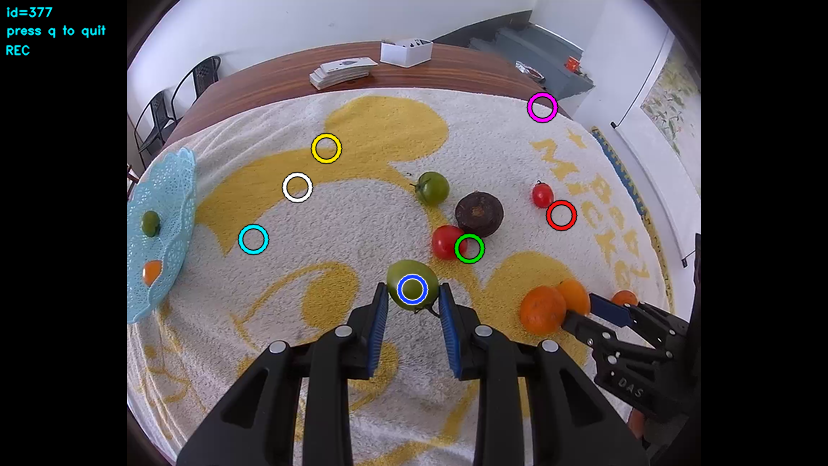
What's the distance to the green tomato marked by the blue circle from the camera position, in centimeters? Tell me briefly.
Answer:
11.3 centimetres or so.
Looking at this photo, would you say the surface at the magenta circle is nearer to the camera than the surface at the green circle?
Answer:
Nope
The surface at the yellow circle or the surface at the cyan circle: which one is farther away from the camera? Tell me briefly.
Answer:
The surface at the yellow circle sits farther back.
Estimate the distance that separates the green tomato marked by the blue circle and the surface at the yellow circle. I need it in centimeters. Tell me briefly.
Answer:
It's about 18.7 centimetres.
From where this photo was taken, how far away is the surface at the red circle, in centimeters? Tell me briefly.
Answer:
The surface at the red circle sits about 21.4 centimetres away.
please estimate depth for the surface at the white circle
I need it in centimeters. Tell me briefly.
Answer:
19.0 centimetres.
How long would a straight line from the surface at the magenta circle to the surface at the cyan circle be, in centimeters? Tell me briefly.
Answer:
Around 49.7 centimetres.
